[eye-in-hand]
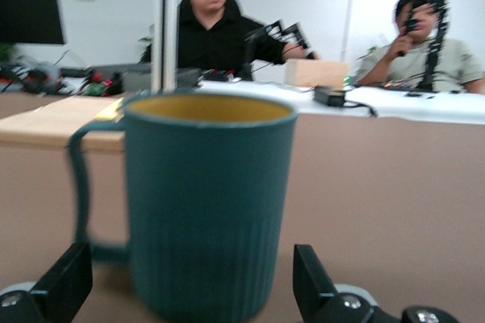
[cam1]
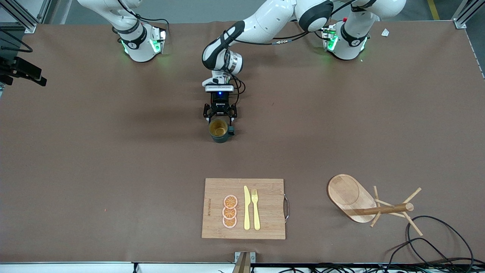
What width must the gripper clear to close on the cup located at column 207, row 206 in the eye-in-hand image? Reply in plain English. 102 millimetres, roughly.
